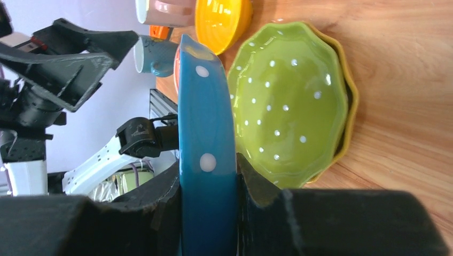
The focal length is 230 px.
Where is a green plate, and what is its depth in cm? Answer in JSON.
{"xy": [287, 79], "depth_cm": 26.2}
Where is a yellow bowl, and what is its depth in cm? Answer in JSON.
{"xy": [222, 15], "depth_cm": 35.7}
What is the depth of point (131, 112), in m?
0.811
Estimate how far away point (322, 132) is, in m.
0.226
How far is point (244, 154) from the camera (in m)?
0.339
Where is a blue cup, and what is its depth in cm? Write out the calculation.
Pixel: (155, 50)
Edge pixels: (150, 72), (158, 39)
Span in pixels = √((158 - 150)² + (72 - 39)²) = 34 px
True span ≈ 7.6 cm
Distance from the camera = focal length · true span / span in pixels = 230 · 7.6 / 34 = 51.4 cm
